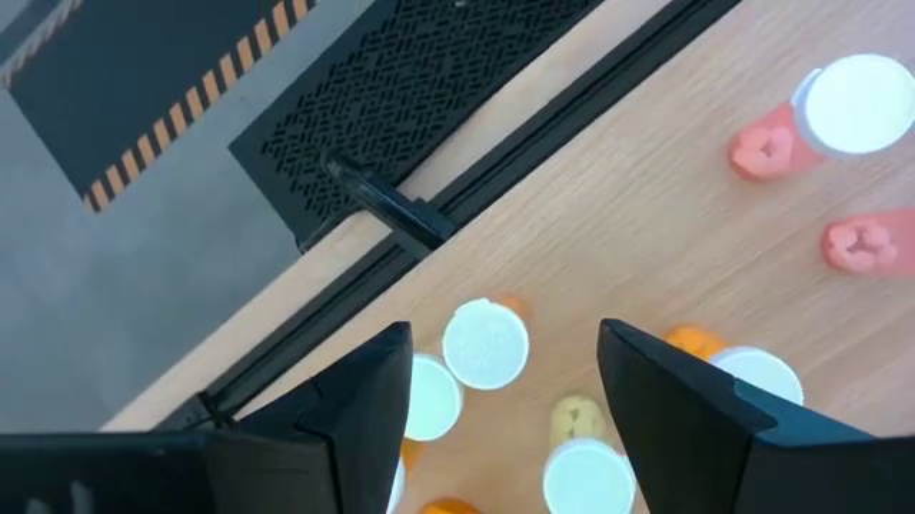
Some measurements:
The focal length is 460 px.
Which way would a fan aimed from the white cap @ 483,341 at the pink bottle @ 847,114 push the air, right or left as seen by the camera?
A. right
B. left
A.
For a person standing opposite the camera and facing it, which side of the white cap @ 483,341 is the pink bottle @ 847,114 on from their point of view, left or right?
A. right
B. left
B.
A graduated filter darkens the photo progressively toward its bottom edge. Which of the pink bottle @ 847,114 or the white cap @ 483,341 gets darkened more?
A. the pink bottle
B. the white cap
B.
